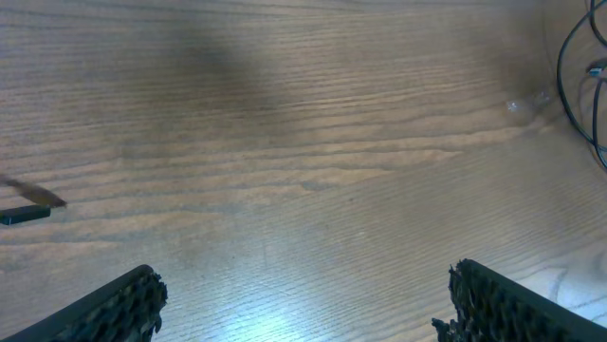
I'd like the distance from the camera to the spot at pixel [448, 46]. Answer: 15.5 in.
In this picture, how far from the camera is the spot at pixel [116, 205]? Answer: 10.0 in.
Under 8 in from the camera, the spot at pixel [516, 149]? Answer: No.
At what distance from the camera does the spot at pixel [413, 51] appear? Answer: 14.7 in.
Tell me the distance between the camera and the spot at pixel [513, 84]. Answer: 16.5 in.
Along the viewing direction, how far away is the spot at pixel [561, 191]? Answer: 16.4 in.
Give me the range from the camera to the spot at pixel [388, 43]. Answer: 14.4 in.
